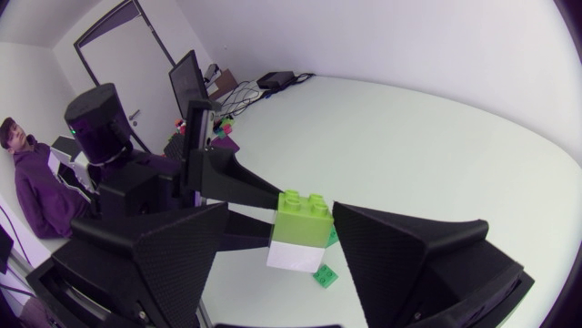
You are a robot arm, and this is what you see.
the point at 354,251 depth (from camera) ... 8.9 cm.
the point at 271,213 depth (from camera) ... 48.1 cm.
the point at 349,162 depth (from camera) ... 49.2 cm.
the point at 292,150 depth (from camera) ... 62.8 cm.
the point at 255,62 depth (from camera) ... 144.1 cm.
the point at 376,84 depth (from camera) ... 69.8 cm.
